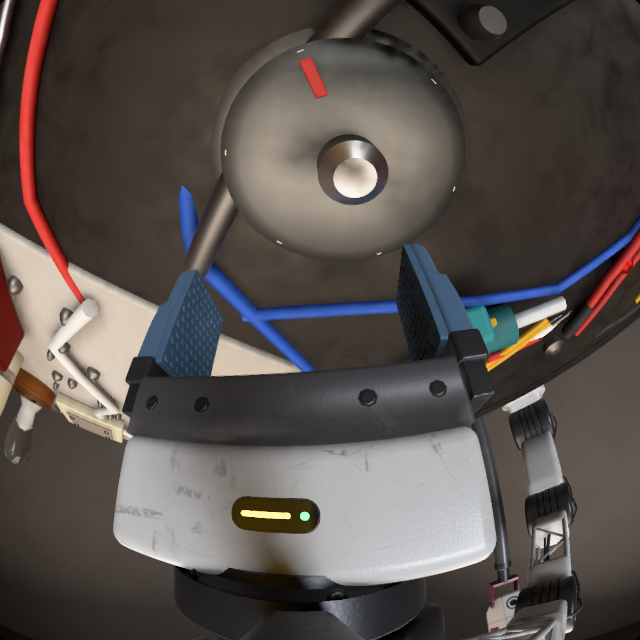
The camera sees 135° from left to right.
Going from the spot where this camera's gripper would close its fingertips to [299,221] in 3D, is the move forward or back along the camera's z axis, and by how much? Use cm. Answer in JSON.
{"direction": "forward", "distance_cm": 6.7}

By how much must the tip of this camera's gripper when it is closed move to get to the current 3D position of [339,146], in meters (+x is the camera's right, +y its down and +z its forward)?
(0.020, -0.083, 0.004)

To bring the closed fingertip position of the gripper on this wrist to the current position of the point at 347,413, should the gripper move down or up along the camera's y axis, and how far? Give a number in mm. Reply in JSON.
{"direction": "down", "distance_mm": 39}

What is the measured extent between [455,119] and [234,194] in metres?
0.169

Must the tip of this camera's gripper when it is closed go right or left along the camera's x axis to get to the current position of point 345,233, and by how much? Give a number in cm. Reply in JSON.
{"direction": "right", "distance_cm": 2.9}

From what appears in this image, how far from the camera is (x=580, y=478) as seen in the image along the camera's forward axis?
104.6 cm

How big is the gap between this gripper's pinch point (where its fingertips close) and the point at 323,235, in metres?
0.093

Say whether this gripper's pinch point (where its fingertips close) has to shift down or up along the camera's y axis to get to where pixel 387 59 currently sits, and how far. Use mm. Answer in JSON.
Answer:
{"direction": "up", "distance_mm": 140}

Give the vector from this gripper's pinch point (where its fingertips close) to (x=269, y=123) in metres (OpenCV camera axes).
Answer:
(-0.023, -0.108, 0.009)

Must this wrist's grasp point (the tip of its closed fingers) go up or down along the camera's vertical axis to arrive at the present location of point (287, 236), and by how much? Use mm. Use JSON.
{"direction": "up", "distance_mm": 49}

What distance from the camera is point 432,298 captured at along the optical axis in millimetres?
90

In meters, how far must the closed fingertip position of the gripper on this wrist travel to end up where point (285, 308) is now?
0.193

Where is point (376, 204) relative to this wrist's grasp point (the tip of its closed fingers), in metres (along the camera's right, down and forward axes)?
(0.051, -0.069, 0.057)

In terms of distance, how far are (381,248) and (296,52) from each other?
16.5cm

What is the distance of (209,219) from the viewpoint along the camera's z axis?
199 millimetres

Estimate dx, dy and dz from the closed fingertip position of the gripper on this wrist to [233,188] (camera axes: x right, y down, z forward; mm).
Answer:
(-54, -79, 46)

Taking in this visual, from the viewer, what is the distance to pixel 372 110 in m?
0.133

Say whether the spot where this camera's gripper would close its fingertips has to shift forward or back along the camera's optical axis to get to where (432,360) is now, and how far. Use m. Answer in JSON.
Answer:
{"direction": "back", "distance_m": 0.064}

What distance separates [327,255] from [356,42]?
0.553 ft

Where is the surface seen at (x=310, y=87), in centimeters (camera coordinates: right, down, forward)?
(-0.6, -14.0, 12.1)
